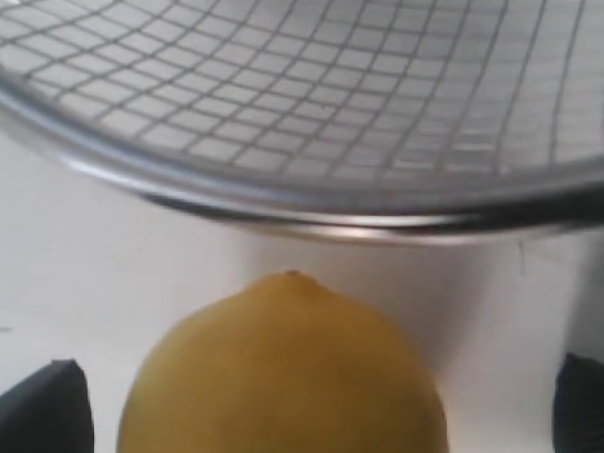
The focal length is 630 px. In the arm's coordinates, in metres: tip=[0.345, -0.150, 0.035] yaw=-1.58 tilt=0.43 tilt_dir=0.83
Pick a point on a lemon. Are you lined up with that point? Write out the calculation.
Lemon: at (282, 433)
Going straight down, the gripper lands at: (324, 404)
Gap right in the image ≈ 0.003 m
Gap up in the image ≈ 0.006 m (as if seen from straight overhead; perspective puts the point's pixel below the landing spot)
Image right, in the arm's axes = (cos(yaw), sin(yaw)) = (cos(-1.58), sin(-1.58)) = (-0.009, -1.000)
Image up, in the arm's axes = (-sin(yaw), cos(yaw)) = (1.000, -0.009)
Move = gap right * image right + gap up * image up = 0.003 * (-0.009, -1.000) + 0.006 * (1.000, -0.009) = (0.006, -0.003) m
Goal = tip + move = (0.345, -0.150) + (0.006, -0.003) = (0.351, -0.153) m
Length of the move = sqrt(0.006^2 + (-0.003)^2) = 0.007 m
Lined up (within 0.02 m)? 0.007 < 0.02, so yes
